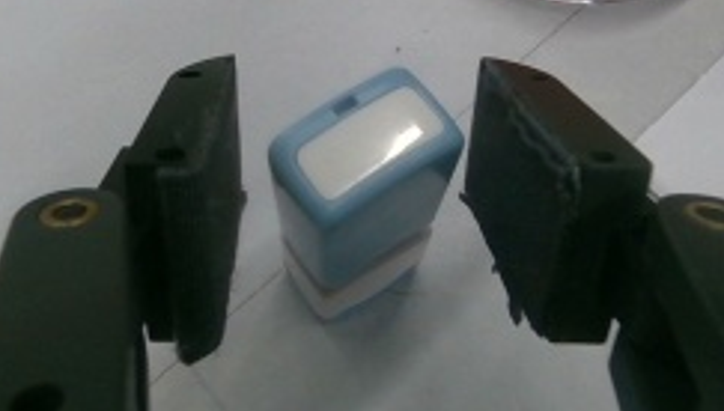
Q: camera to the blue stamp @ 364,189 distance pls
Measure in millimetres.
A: Roughly 78 mm.
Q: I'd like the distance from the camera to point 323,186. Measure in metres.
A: Roughly 0.077 m.
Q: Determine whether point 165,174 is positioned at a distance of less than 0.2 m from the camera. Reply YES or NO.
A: YES.
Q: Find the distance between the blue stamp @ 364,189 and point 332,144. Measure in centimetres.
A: Roughly 0.7 cm.
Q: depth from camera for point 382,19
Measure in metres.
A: Roughly 0.154 m.
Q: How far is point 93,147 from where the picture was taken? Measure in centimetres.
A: Roughly 13.8 cm.
